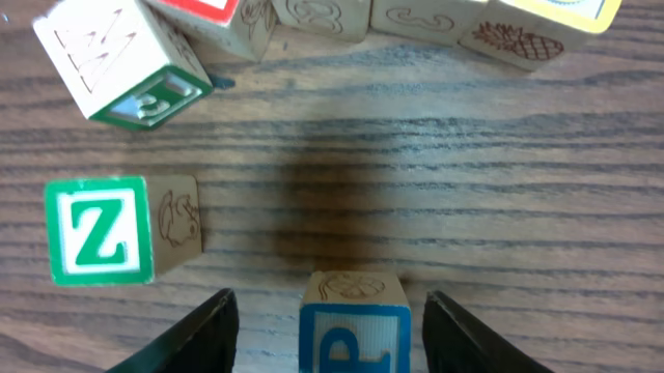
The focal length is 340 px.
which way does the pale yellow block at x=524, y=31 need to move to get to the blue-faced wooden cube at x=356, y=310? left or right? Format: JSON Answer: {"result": "left"}
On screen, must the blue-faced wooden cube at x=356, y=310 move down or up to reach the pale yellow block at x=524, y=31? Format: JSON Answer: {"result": "up"}
